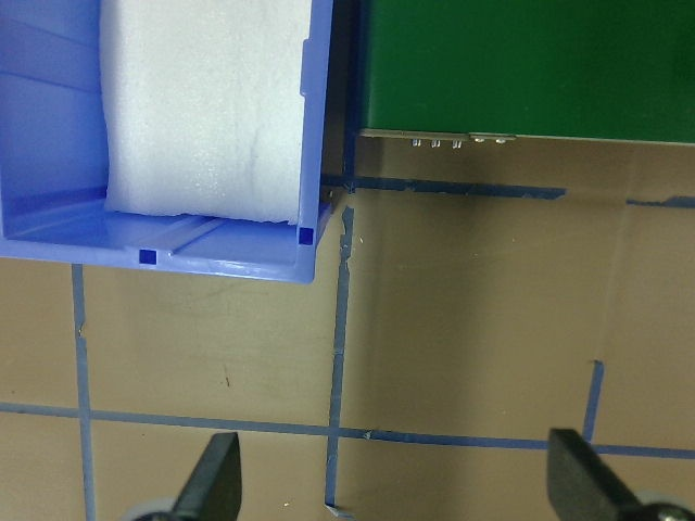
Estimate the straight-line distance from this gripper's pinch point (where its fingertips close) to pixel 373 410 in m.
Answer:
0.326

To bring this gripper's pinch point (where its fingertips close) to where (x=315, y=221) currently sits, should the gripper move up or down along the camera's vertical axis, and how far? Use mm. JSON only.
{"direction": "up", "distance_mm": 81}

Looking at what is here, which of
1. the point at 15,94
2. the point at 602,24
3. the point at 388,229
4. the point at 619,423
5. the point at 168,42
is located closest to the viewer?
the point at 15,94

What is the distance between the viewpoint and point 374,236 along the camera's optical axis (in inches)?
17.25

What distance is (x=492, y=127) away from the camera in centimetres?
34.8

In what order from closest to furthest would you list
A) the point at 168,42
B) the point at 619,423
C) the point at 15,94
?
the point at 15,94 → the point at 168,42 → the point at 619,423

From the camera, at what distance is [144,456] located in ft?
1.614

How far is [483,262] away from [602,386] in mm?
166

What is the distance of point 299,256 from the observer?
0.303m

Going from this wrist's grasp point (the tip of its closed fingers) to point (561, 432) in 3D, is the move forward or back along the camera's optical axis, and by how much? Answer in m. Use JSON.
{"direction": "back", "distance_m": 0.021}

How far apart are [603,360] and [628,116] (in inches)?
8.93

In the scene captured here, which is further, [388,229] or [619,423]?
[619,423]

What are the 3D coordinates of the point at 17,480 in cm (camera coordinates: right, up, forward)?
(-33.6, -22.2, 50.2)

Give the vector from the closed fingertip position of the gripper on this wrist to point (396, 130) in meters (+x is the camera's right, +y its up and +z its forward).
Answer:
(0.019, 0.148, 0.190)

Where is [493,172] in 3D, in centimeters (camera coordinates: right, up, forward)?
(11.9, 7.4, 42.4)

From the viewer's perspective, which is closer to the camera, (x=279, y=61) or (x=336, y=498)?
(x=279, y=61)

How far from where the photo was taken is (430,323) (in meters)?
0.455

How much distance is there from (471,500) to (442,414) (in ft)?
0.328

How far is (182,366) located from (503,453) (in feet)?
1.036

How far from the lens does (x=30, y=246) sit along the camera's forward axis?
30.5 centimetres

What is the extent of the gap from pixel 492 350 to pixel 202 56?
1.137 ft

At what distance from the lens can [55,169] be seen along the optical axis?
0.346 m

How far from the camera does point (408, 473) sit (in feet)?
1.606

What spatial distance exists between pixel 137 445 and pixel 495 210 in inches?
15.96

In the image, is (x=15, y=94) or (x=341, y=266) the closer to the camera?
(x=15, y=94)

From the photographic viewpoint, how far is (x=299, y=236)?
30.0 centimetres

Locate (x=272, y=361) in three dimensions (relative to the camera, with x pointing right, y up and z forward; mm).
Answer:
(-75, -95, 467)
